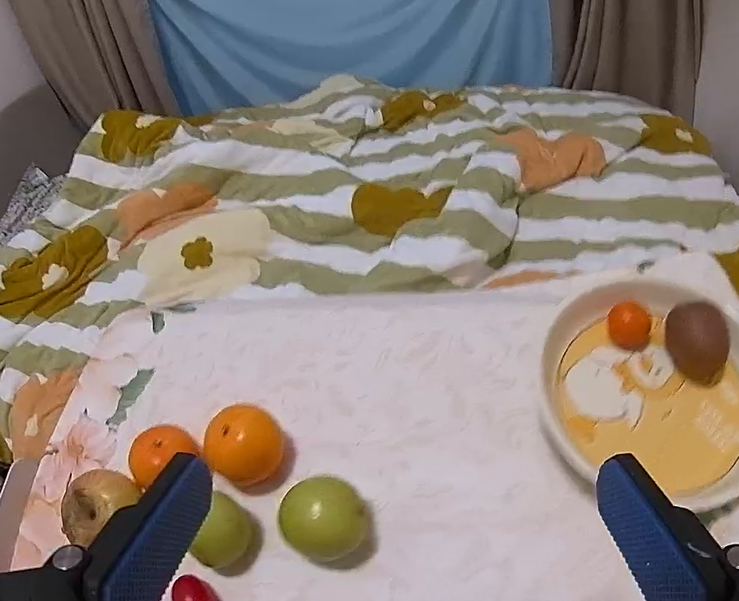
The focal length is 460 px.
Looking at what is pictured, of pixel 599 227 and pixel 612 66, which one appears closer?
pixel 599 227

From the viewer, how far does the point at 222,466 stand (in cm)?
28.7

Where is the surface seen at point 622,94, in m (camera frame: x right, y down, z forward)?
(0.788, -0.676, 1.199)

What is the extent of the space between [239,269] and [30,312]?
0.54 meters

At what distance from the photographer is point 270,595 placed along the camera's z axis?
250mm

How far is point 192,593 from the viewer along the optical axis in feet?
0.78

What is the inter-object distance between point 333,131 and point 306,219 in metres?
0.36

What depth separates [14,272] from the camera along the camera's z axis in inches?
33.26

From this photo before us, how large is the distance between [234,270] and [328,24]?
100.6 centimetres

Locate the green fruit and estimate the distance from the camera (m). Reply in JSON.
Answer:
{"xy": [323, 518], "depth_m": 0.241}

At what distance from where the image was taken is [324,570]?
25.7 cm

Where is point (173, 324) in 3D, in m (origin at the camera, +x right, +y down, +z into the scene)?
(-0.206, 0.023, 0.452)

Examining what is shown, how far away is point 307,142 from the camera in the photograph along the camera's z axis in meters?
0.98

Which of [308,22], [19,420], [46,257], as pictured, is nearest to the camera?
[19,420]

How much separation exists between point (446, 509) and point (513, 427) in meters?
0.08

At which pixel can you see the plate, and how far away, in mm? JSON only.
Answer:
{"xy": [670, 440], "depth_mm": 260}

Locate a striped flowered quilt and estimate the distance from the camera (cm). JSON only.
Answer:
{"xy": [401, 208], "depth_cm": 76.9}

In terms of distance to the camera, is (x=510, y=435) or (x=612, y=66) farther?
(x=612, y=66)

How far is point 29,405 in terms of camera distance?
681mm

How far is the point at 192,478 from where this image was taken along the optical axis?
0.317 ft
